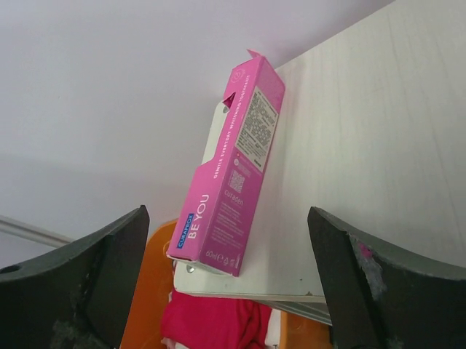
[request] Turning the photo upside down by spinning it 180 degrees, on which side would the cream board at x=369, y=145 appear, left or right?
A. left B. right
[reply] A
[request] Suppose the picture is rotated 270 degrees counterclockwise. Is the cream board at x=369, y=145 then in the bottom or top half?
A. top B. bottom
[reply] B
